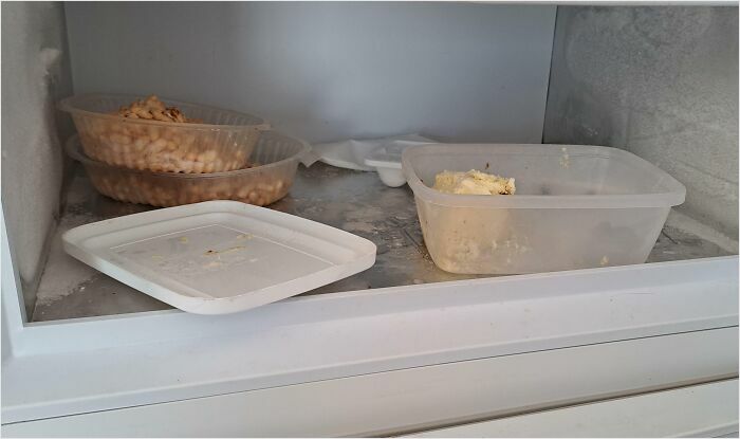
Prompt: I want to know how far the clear plastic container @ (541, 207) is from the plastic container with beans @ (202, 184). Round it. Say it as you would aloud.
Response: twenty-five centimetres

Prompt: Who's closer to the camera, the point at (567, 106) or the clear plastic container @ (541, 207)?
Response: the clear plastic container @ (541, 207)

Prompt: the depth at the mashed food in container @ (469, 224)? Round it. Say it as you would aloud.
Response: sixty-seven centimetres

